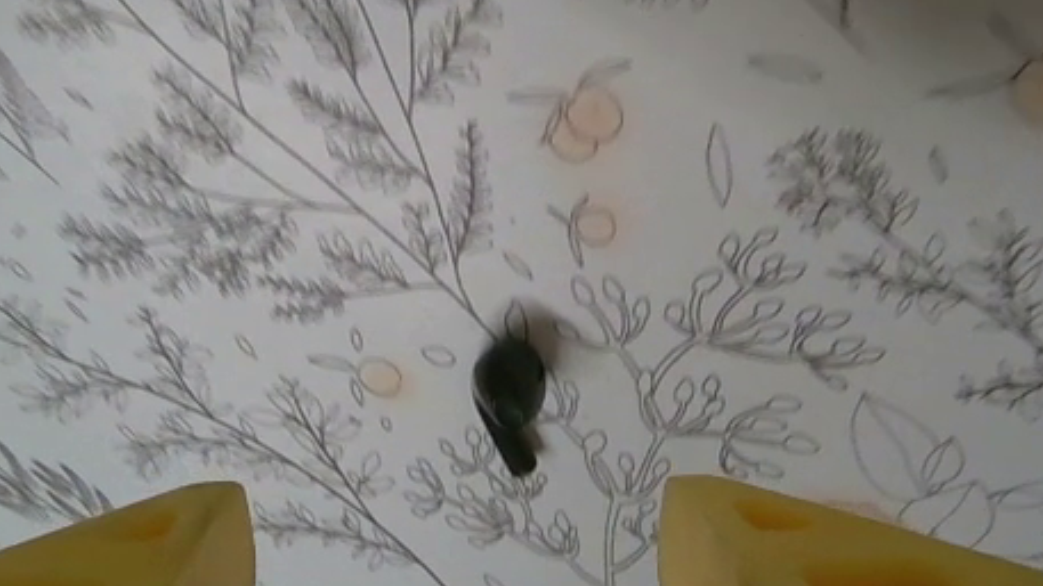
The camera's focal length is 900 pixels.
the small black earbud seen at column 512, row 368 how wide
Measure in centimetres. 1.1 centimetres
